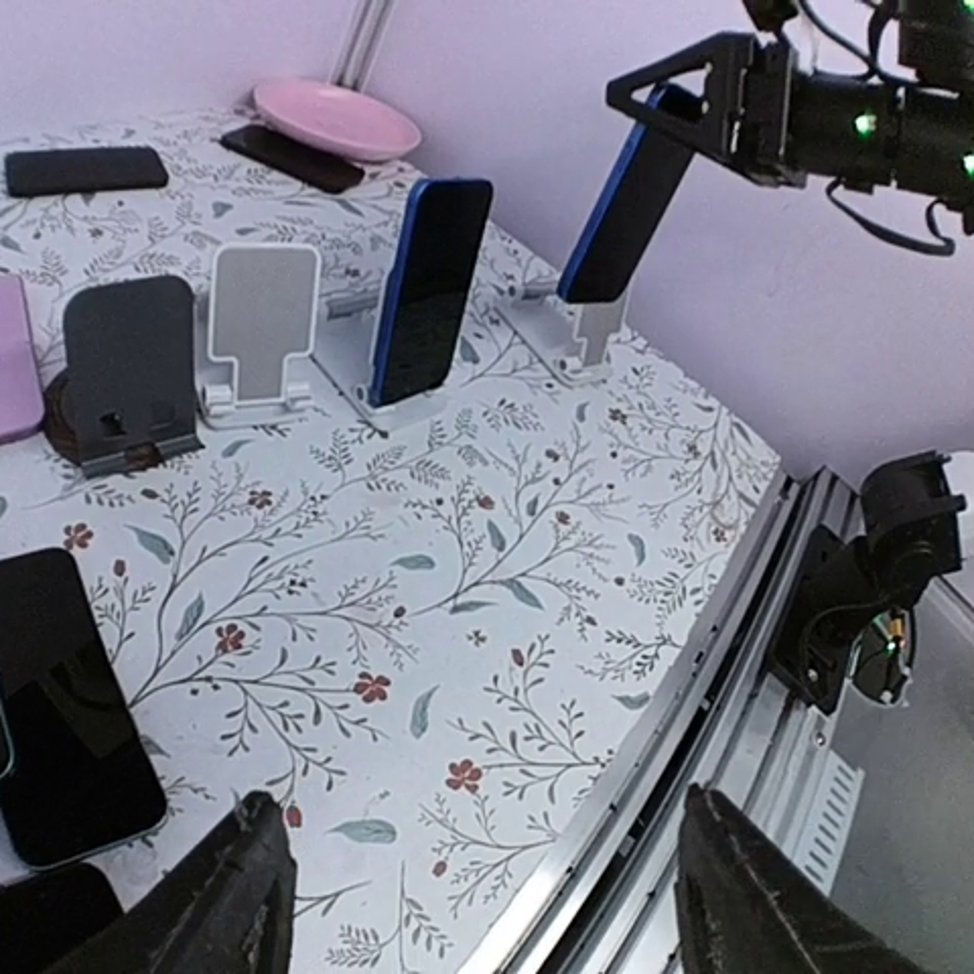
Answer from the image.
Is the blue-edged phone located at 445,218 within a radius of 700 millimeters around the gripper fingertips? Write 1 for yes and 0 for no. 1
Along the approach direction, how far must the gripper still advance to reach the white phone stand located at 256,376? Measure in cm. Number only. 31.2
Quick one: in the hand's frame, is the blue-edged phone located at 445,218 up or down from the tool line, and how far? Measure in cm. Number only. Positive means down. -5.9
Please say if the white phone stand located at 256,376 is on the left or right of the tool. left
